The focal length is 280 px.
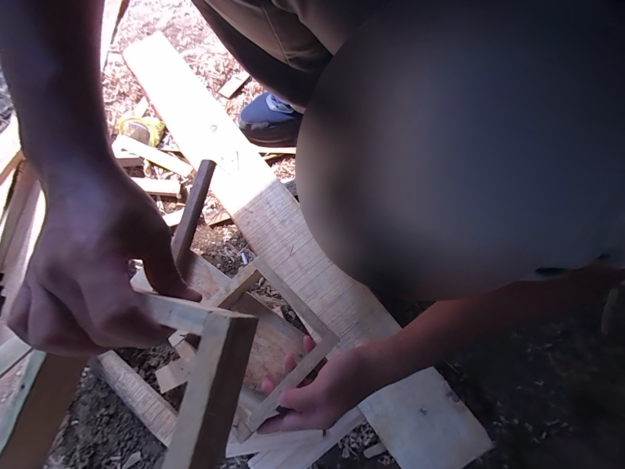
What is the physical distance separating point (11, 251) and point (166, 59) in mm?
500

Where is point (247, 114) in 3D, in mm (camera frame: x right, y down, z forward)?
(-133, -246, 577)

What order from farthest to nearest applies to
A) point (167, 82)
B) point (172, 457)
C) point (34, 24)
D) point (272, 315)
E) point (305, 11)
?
point (167, 82), point (272, 315), point (305, 11), point (34, 24), point (172, 457)

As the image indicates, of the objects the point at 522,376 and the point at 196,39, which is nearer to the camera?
the point at 522,376

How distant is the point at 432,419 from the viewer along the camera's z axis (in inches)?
16.63

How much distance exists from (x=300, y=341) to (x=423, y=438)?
244mm

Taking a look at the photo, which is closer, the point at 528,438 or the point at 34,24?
the point at 34,24

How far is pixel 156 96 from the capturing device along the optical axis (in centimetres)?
61.5

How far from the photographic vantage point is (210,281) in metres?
0.401

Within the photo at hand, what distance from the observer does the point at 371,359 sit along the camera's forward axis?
0.296 m

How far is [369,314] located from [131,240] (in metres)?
0.379

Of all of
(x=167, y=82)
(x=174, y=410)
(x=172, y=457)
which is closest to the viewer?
(x=172, y=457)

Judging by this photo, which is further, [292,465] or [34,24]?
[292,465]

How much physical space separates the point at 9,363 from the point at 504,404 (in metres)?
0.750

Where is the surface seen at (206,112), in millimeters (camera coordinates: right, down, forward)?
(-232, -266, 615)

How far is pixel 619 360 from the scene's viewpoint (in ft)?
1.685

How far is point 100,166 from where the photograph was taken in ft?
0.661

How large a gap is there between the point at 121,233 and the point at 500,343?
1.959 feet

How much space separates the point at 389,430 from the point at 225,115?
2.168ft

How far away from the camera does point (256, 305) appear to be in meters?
0.399

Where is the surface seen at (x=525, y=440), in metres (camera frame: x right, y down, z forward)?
(0.346, 0.334, 0.457)

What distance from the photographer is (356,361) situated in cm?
29.6

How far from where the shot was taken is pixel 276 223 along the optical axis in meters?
0.526
